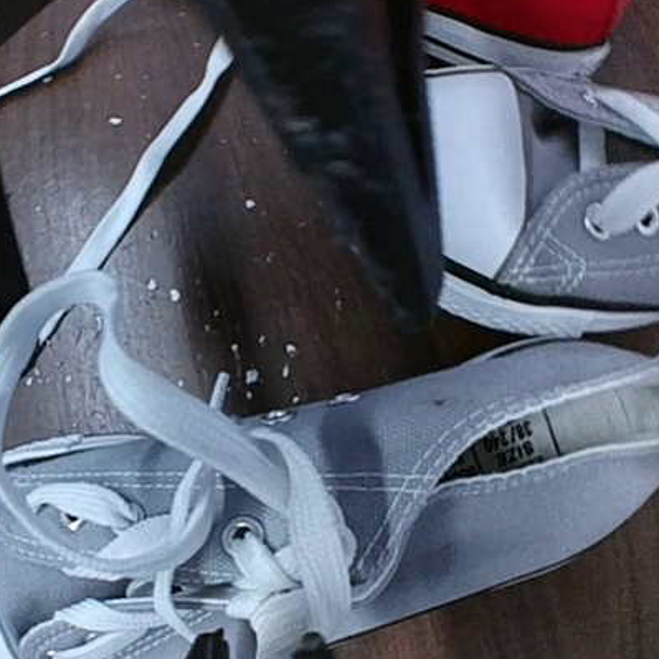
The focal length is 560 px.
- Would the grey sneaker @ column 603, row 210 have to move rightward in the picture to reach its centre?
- no
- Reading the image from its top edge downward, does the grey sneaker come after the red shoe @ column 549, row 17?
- yes
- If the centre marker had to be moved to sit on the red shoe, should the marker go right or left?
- right
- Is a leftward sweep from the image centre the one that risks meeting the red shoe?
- no
